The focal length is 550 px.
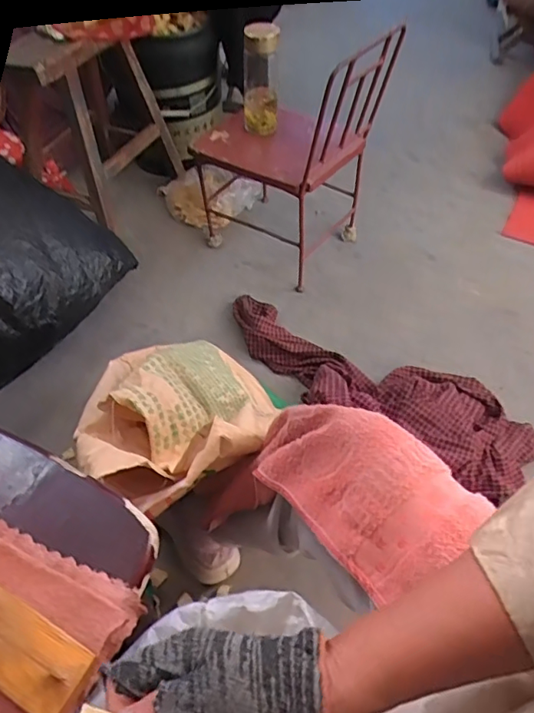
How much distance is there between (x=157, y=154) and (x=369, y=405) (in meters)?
0.948

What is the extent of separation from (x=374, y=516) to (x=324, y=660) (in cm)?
17.8

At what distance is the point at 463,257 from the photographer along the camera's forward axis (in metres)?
1.237

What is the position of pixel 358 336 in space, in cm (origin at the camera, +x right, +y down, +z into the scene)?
(18.7, -4.1, 111.5)

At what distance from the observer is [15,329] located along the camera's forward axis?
0.996 meters

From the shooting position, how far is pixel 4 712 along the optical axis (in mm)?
351

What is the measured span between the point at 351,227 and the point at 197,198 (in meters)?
0.402

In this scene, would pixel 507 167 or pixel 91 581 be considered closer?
pixel 91 581

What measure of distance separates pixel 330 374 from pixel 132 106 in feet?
2.871

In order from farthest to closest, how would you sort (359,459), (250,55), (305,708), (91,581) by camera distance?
(250,55) > (359,459) > (91,581) > (305,708)

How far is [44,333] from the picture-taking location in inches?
41.38

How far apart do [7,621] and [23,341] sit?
2.421ft

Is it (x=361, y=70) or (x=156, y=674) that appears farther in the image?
(x=361, y=70)

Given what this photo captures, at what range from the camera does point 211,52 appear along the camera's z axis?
1411mm

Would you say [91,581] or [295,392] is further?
[295,392]

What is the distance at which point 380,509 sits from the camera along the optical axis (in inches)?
17.94

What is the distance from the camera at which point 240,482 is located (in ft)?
2.053

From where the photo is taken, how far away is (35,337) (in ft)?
3.406

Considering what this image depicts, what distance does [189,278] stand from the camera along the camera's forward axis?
1.249 meters

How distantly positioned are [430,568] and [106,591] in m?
0.249

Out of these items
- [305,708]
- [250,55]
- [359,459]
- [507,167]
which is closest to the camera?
[305,708]

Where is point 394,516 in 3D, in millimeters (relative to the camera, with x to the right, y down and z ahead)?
(106, 133, 453)

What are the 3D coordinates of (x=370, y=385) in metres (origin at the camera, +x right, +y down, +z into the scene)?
(0.193, 0.053, 1.013)
